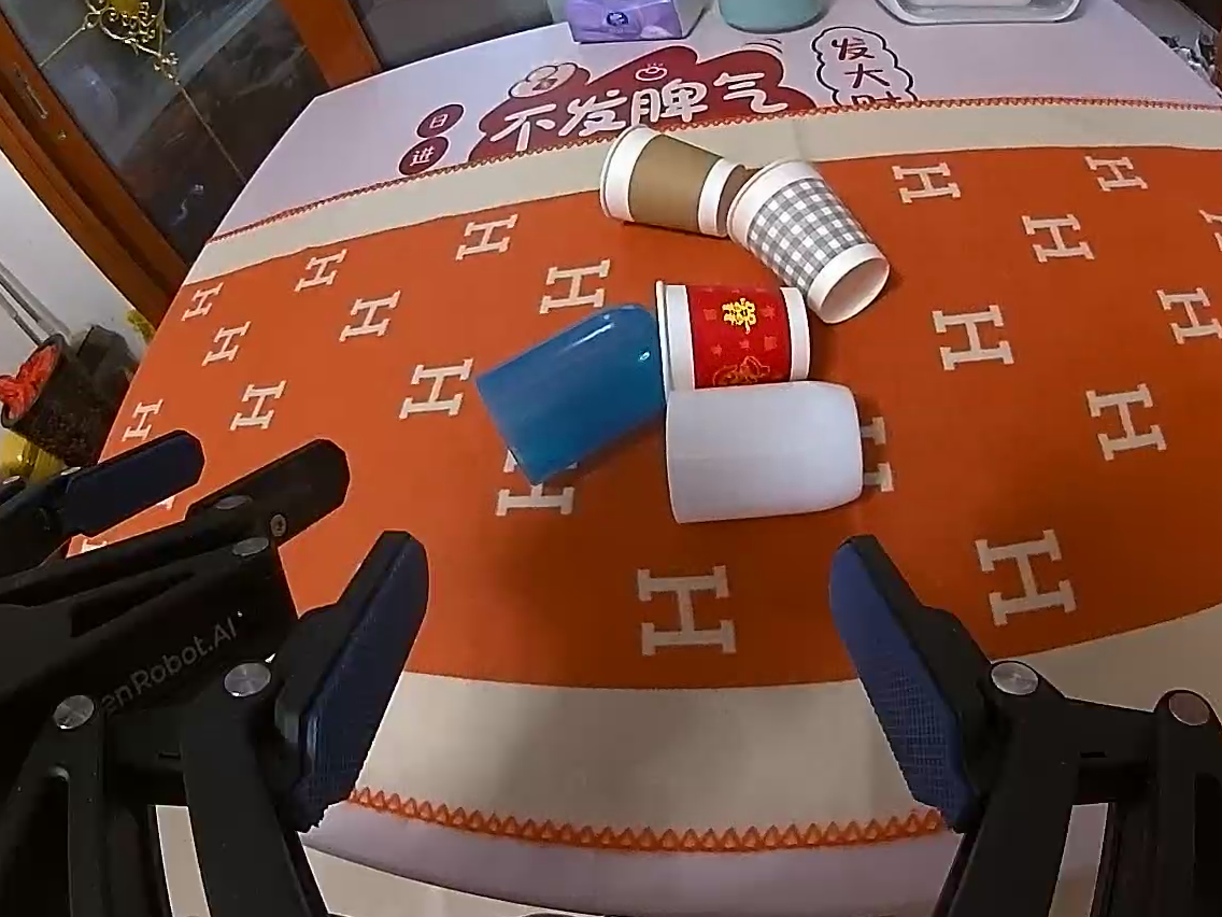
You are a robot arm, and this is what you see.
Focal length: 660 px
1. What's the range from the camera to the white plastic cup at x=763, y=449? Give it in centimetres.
30.2cm
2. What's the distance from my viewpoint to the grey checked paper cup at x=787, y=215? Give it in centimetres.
37.4cm
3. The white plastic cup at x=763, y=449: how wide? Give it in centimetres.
6.3cm
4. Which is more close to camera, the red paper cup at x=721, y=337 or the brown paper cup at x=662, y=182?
the red paper cup
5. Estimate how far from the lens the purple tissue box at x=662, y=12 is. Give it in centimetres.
64.5cm
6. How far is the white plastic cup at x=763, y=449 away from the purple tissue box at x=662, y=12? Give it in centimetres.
55.7cm
